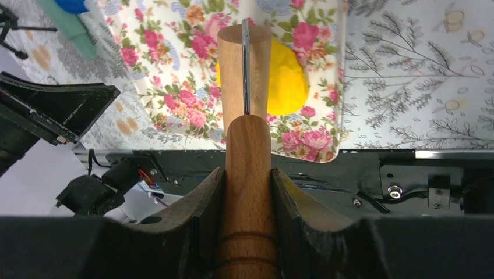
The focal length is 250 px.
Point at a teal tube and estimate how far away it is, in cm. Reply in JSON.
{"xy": [69, 25], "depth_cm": 35.5}
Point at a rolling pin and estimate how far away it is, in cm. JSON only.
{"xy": [246, 254], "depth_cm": 9.8}
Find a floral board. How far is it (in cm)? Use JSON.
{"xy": [165, 30], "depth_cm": 30.1}
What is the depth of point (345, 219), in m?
0.075
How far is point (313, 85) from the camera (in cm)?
25.3
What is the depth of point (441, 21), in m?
0.179
